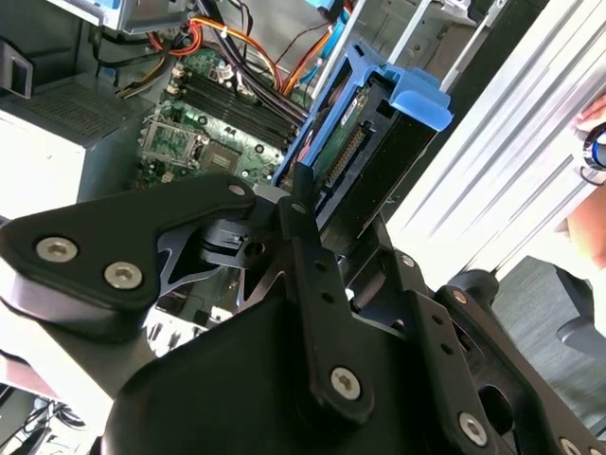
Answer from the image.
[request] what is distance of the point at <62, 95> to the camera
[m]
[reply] 0.370
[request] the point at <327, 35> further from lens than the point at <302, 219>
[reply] yes
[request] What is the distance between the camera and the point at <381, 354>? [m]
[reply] 0.083
